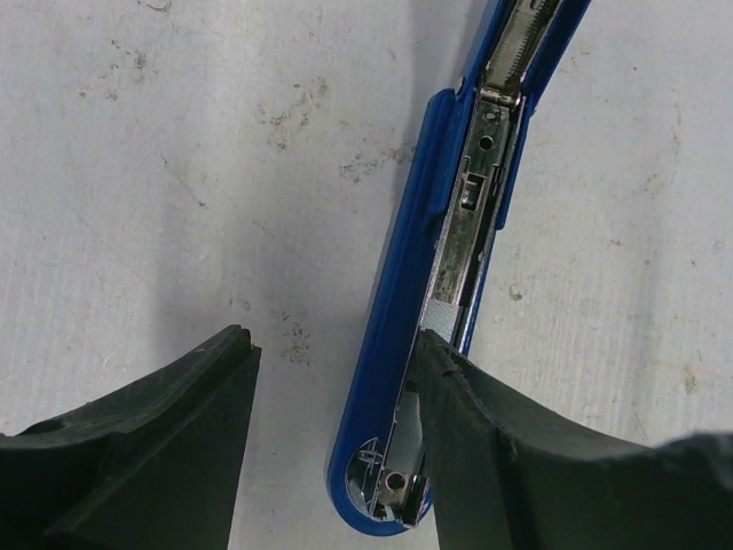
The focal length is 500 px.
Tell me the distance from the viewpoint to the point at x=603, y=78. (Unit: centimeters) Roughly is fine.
19 centimeters.
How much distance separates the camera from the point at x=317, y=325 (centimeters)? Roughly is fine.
17 centimeters.
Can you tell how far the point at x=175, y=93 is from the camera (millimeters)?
161 millimeters.
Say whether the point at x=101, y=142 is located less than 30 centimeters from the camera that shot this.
Yep.
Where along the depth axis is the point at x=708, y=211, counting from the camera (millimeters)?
198 millimeters.
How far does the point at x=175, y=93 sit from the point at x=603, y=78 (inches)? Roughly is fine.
6 inches.
